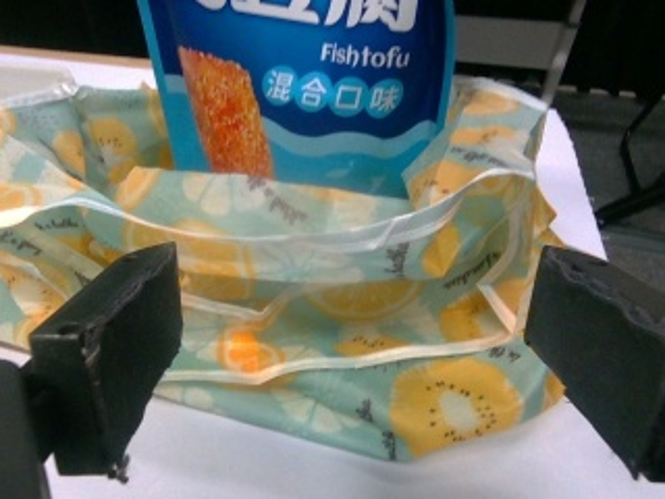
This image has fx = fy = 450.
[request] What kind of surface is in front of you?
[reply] It's a flat white surface, like a tabletop.
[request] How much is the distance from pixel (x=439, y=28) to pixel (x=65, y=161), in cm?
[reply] 16
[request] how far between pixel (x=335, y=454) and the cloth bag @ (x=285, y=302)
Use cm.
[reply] 6
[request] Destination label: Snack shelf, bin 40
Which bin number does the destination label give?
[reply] The label gives bin 40.
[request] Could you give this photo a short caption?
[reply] Snack packet in a fruit-print bag
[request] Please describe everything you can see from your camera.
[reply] I see an open pale green bag printed with orange and kiwi slices, lying on a white surface between my two black gripper fingers. A blue snack packet labelled "Fishtofu" stands upright in or just behind it. The background is dark, with a few indistinct items.
